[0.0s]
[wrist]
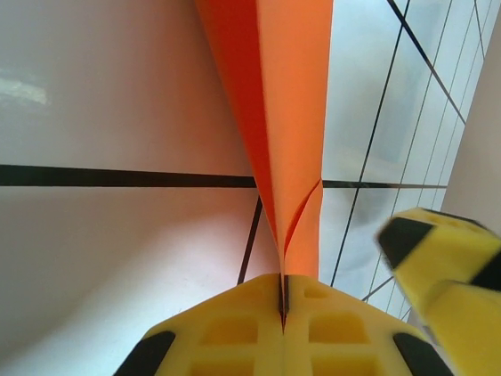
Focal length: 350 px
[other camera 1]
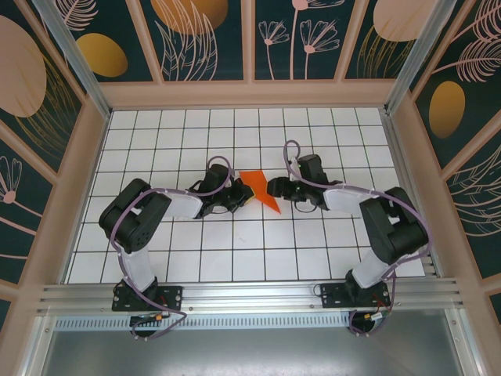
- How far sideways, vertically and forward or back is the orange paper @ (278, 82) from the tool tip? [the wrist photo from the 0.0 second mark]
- 2 millimeters left, 47 millimeters up, 38 millimeters forward
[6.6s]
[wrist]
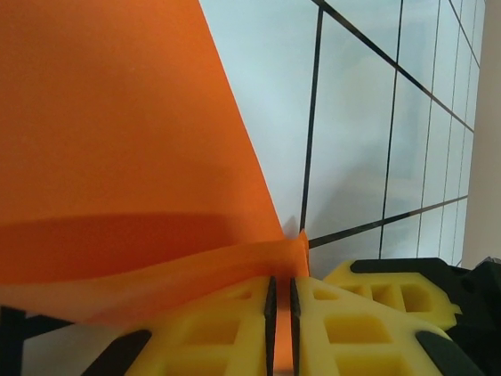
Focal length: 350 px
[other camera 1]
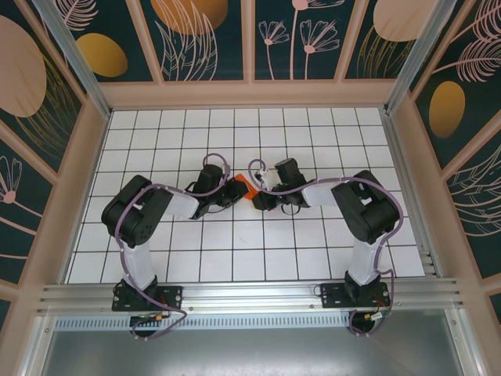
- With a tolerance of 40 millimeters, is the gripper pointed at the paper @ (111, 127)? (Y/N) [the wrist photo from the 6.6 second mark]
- N
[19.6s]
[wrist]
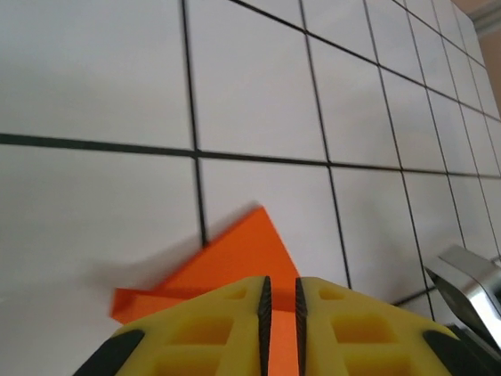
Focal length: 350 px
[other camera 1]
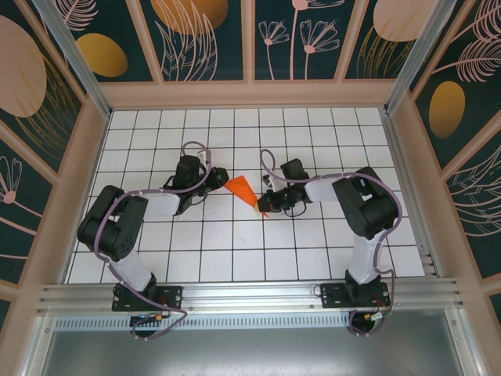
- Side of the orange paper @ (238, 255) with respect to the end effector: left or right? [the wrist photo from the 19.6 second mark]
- left
